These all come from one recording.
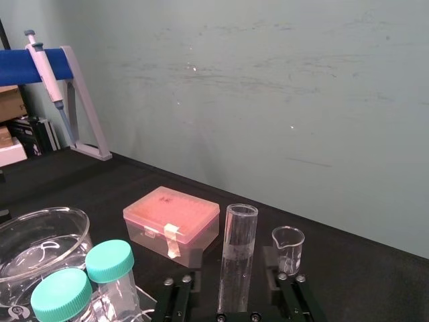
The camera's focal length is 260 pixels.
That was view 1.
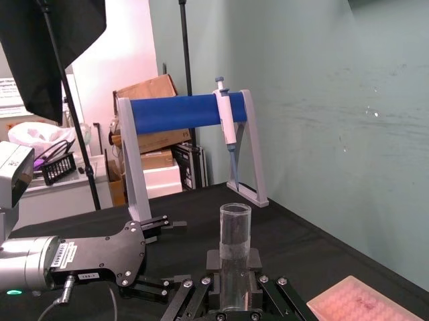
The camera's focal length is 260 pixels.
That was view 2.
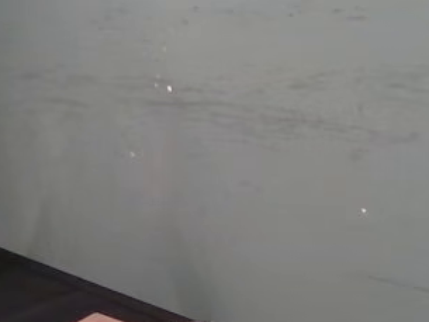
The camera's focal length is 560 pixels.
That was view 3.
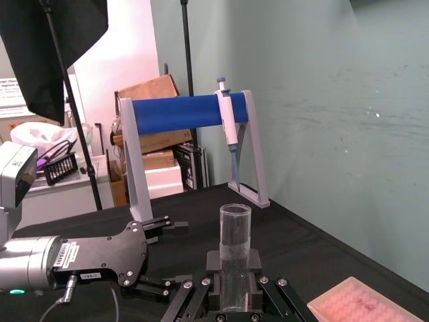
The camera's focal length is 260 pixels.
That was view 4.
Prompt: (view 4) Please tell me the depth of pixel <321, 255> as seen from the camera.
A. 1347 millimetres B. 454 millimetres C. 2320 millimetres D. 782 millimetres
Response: B. 454 millimetres

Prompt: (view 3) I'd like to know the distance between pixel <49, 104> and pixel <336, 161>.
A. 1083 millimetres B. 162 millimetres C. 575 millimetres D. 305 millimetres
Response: C. 575 millimetres

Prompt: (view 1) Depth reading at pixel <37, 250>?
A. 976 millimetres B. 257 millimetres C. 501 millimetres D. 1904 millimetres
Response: B. 257 millimetres

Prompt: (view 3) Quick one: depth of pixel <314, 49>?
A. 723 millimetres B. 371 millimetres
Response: A. 723 millimetres

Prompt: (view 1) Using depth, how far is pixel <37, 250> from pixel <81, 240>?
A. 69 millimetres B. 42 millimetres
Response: A. 69 millimetres

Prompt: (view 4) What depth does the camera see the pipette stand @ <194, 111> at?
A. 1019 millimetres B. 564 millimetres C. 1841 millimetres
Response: B. 564 millimetres

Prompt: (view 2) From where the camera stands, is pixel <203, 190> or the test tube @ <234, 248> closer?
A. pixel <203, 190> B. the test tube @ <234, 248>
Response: B. the test tube @ <234, 248>

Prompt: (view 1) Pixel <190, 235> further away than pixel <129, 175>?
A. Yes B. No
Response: B. No

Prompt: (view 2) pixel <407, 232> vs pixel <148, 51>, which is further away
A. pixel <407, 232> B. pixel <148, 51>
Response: B. pixel <148, 51>

